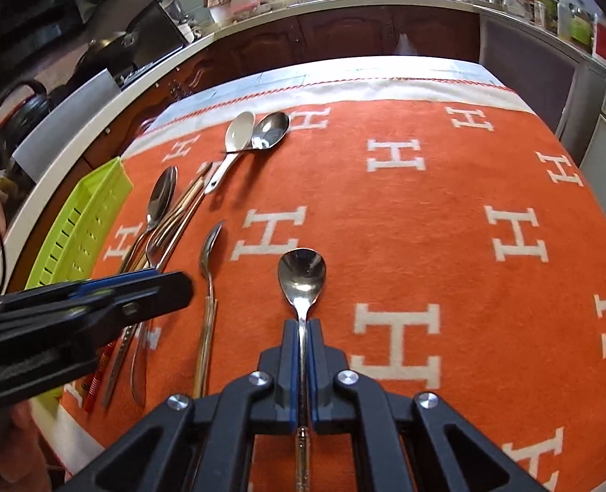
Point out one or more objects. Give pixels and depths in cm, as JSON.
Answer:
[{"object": "orange cloth", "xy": [427, 186], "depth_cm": 16.9}, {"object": "small steel spoon", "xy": [302, 274], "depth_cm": 13.7}]

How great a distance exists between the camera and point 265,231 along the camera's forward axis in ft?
0.593

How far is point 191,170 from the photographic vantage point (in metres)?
0.258

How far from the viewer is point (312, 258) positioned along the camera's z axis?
141mm

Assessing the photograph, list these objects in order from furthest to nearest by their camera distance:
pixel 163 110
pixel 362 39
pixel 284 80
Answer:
pixel 362 39 > pixel 163 110 > pixel 284 80

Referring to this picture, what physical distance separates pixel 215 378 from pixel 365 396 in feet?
0.323

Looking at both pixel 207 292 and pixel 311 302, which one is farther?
pixel 207 292

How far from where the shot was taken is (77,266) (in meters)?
0.199

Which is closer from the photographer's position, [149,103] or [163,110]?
[149,103]

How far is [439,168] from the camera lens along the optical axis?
0.176 metres

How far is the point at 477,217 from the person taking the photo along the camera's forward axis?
0.476 ft

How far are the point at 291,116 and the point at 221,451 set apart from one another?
29.4 cm

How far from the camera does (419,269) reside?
0.449 ft

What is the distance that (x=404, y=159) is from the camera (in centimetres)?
18.9

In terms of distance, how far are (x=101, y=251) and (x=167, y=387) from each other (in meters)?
0.194

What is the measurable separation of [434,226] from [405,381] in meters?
0.095

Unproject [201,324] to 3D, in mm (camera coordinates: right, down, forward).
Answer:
(-65, 49, 152)

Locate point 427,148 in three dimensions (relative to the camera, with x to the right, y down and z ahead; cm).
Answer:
(10.4, -8.4, 19.1)
